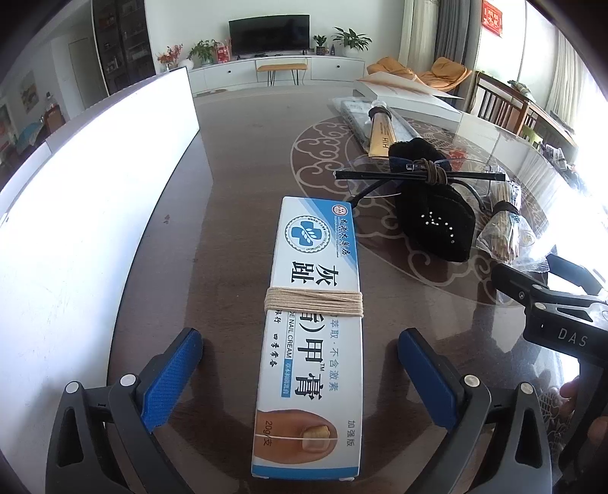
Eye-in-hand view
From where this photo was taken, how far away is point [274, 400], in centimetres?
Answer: 7.7
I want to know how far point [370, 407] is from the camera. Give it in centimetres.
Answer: 9.5
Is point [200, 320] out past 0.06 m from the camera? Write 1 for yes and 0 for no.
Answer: 1
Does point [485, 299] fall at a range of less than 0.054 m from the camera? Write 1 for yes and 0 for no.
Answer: 0
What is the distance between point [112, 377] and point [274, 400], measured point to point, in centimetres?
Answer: 11.0
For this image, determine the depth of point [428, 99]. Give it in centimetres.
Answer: 34.4
